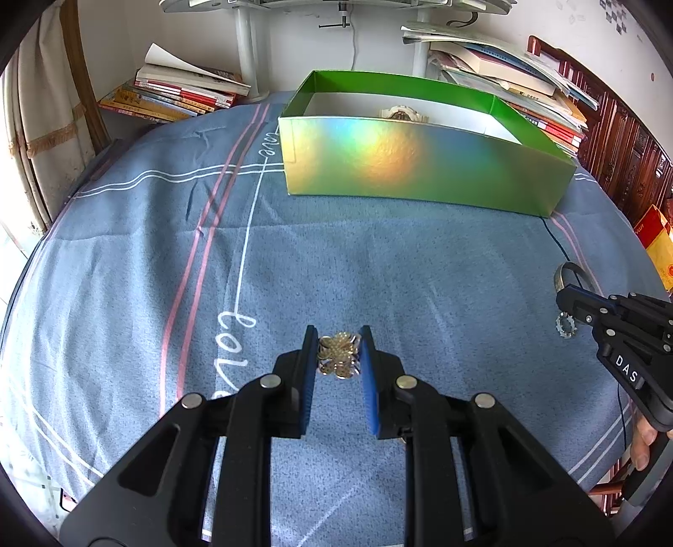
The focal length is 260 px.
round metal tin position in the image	not found
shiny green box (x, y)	421,168
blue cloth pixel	379,274
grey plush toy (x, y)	not in view
